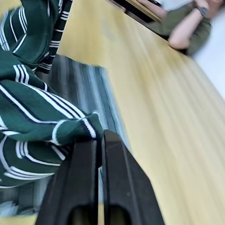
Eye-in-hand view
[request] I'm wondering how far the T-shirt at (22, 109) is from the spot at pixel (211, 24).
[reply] 44.6 in.
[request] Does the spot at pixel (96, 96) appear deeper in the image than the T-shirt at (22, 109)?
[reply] Yes.
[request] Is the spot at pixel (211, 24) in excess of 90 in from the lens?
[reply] No.
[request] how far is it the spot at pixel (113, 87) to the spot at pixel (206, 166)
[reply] 11.3 in.
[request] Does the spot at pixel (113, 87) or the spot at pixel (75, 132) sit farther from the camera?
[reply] The spot at pixel (113, 87).
